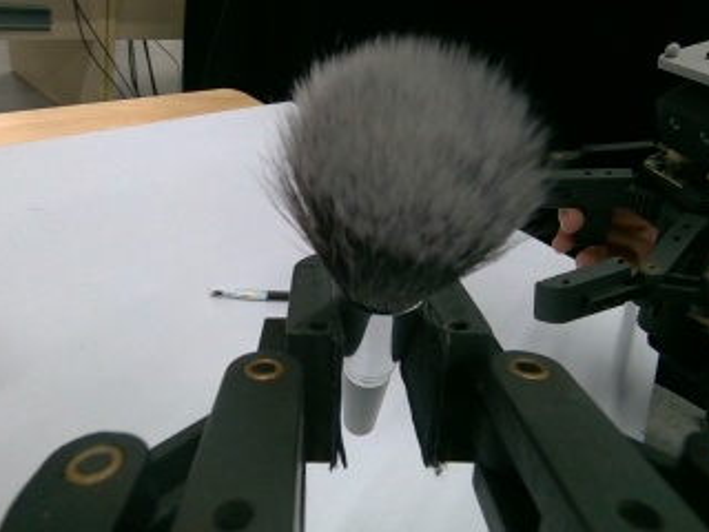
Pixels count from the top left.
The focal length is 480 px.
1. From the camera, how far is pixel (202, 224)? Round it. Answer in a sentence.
The distance between the lens and pixel (202, 224) is 37 centimetres.
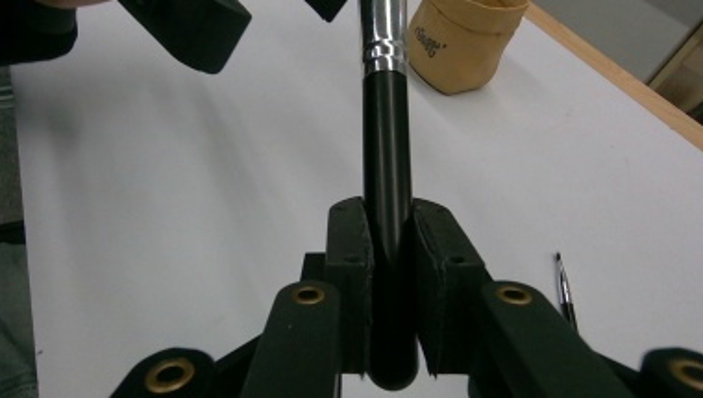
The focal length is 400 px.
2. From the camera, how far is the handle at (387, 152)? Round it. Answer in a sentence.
The distance between the lens and the handle at (387, 152) is 9 centimetres.
